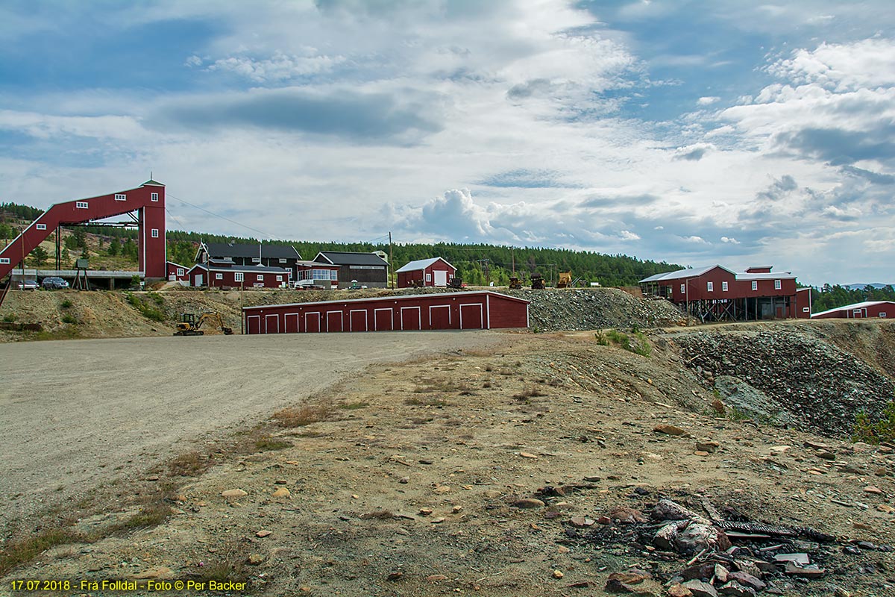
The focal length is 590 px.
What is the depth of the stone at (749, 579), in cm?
462.5
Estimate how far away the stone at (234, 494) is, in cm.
693.8
